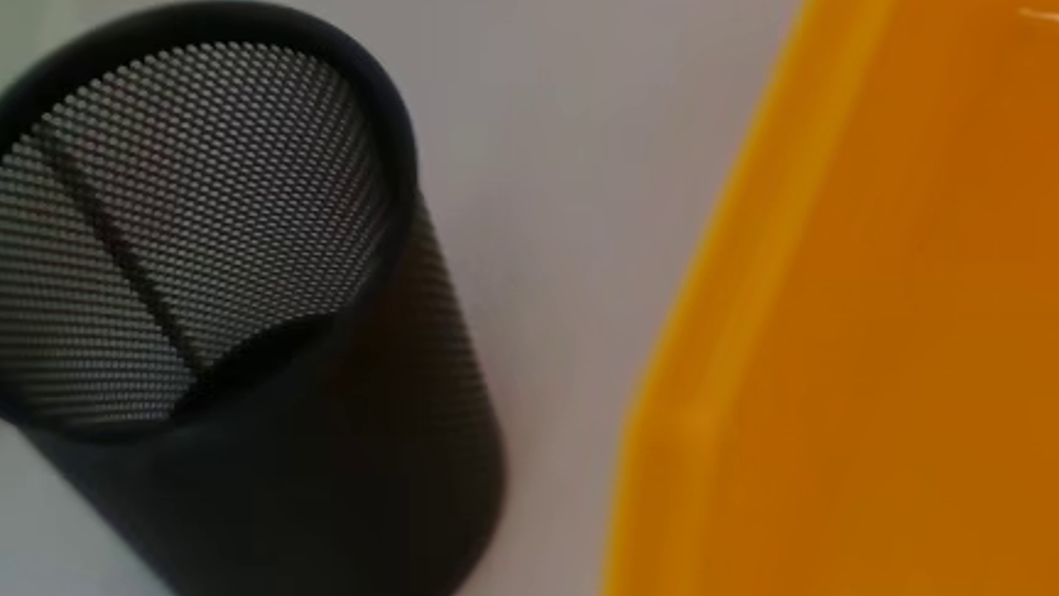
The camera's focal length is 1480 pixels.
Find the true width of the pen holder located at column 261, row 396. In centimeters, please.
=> 7.6 cm.
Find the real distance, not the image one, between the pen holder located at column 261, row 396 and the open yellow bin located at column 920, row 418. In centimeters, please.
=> 14.7 cm.
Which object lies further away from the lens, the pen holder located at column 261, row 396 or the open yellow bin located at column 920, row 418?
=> The open yellow bin.
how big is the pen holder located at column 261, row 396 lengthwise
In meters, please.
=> 0.124 m.
